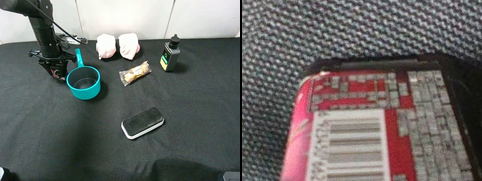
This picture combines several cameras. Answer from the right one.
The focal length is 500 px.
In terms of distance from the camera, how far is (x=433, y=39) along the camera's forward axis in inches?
5.03

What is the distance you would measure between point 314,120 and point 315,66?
0.078 ft

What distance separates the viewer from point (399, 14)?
0.410 feet

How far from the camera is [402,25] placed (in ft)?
0.414

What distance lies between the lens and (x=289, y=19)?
0.126 metres

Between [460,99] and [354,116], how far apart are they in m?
0.025

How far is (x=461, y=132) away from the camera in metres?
0.103

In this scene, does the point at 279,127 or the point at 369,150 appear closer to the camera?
the point at 369,150

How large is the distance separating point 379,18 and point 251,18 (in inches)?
1.25

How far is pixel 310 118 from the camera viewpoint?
110 mm

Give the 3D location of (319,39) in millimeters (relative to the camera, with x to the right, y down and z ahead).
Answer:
(-11, -13, 129)

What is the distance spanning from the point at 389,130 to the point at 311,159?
1.8 cm

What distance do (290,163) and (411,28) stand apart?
0.049m

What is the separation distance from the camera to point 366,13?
0.411 ft

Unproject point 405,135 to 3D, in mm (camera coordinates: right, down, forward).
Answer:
(9, 9, 103)

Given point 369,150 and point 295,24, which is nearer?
point 369,150

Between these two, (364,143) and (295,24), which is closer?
(364,143)

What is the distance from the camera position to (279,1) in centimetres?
12.4

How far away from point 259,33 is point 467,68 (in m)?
0.054

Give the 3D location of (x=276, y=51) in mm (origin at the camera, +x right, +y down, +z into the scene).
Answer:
(-22, -10, 130)

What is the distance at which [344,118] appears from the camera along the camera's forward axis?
0.109 metres
